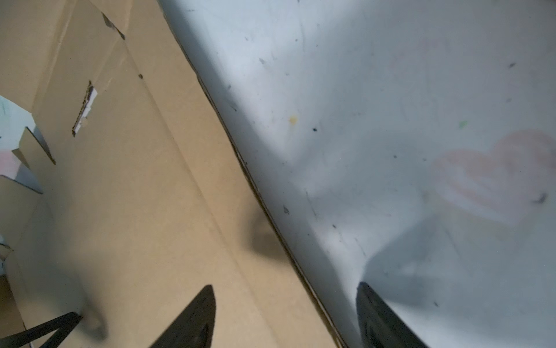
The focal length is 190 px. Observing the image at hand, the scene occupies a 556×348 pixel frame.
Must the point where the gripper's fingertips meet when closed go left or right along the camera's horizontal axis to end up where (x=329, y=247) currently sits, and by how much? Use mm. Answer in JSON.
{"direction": "right", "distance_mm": 26}

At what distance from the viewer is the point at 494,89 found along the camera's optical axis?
0.074 metres

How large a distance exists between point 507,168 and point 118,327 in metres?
0.305

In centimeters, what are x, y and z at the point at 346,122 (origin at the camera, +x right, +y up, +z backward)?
(3.1, 2.7, -9.5)

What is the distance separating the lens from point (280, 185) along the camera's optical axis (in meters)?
0.112

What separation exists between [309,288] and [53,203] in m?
0.301

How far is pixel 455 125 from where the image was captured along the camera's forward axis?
8.0 centimetres

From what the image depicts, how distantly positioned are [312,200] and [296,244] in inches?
1.05

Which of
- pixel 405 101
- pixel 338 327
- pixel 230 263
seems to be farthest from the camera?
pixel 230 263

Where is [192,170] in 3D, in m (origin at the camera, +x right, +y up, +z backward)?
(-0.063, 0.007, -0.136)

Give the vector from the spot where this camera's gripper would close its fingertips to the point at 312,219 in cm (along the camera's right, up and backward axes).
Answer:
(1.7, 3.1, -1.3)

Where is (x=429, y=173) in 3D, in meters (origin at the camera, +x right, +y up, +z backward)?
(0.063, 0.004, -0.085)

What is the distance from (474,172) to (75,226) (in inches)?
12.86

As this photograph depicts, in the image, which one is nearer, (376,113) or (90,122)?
(376,113)

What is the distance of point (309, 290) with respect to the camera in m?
0.110

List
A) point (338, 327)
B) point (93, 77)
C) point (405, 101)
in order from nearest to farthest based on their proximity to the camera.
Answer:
point (405, 101)
point (338, 327)
point (93, 77)

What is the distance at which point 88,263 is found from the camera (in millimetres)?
205

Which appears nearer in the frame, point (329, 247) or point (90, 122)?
point (329, 247)

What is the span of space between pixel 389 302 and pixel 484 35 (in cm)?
11.1

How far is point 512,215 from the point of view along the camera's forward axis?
0.248 feet

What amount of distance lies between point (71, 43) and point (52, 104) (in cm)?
6.7

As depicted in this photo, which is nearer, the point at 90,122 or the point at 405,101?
the point at 405,101

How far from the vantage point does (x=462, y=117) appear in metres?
0.078

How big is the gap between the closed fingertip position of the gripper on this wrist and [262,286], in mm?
32

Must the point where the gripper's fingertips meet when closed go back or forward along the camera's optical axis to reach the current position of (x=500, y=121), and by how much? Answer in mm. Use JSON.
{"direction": "back", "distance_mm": 20}

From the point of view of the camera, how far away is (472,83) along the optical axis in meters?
0.076

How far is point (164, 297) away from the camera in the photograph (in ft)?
0.520
